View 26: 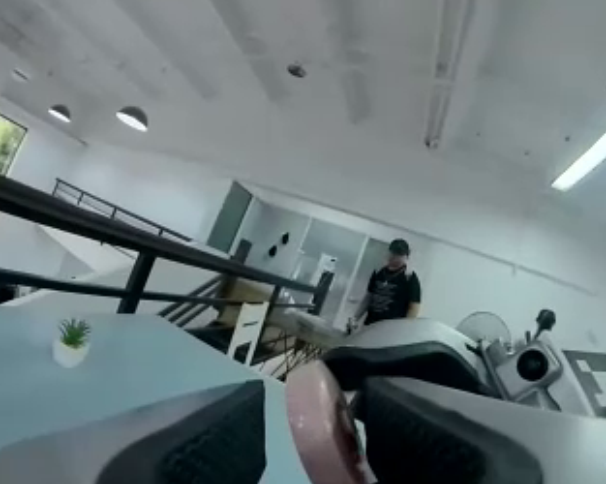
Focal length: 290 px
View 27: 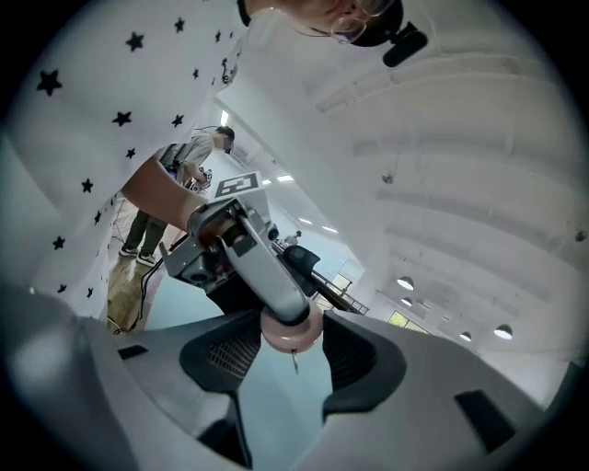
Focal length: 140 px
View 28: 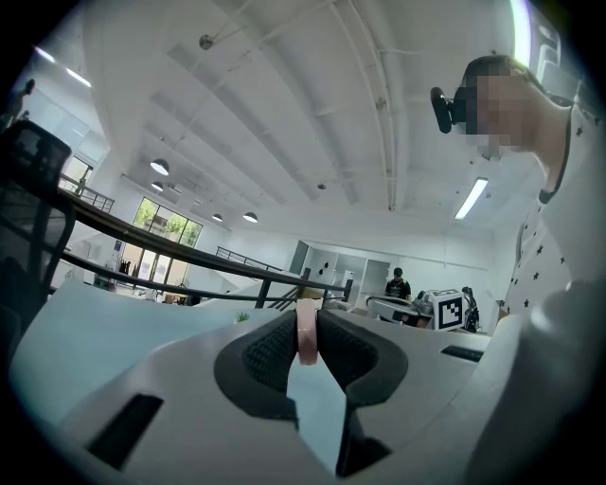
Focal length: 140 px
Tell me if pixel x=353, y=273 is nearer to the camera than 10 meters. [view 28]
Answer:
yes
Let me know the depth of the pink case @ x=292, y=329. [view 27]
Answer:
0.10 meters
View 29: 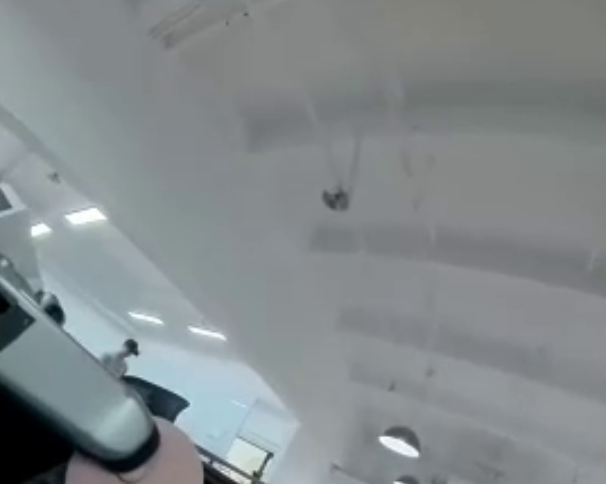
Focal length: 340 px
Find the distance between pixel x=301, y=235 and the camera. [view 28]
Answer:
5.09 meters
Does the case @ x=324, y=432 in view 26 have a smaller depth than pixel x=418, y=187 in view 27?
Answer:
yes
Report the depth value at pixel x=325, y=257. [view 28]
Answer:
6.01 meters
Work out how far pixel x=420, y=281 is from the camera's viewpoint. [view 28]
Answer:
2.85 meters
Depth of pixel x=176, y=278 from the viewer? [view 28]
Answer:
5.57 meters
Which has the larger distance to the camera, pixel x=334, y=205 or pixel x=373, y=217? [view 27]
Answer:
pixel x=373, y=217
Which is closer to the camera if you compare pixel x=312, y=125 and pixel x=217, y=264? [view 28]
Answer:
pixel x=217, y=264
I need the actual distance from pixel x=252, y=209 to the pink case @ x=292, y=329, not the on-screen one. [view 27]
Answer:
0.12 meters
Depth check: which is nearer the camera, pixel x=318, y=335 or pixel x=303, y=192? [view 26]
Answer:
pixel x=318, y=335
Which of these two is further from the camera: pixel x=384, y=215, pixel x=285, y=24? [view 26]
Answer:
pixel x=384, y=215
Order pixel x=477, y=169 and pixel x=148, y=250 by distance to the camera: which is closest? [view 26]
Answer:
pixel x=148, y=250
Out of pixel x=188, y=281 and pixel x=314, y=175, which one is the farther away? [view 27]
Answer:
pixel x=314, y=175
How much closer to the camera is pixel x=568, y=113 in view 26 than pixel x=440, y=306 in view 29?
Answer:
1.85 meters
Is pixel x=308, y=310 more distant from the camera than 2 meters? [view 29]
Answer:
yes
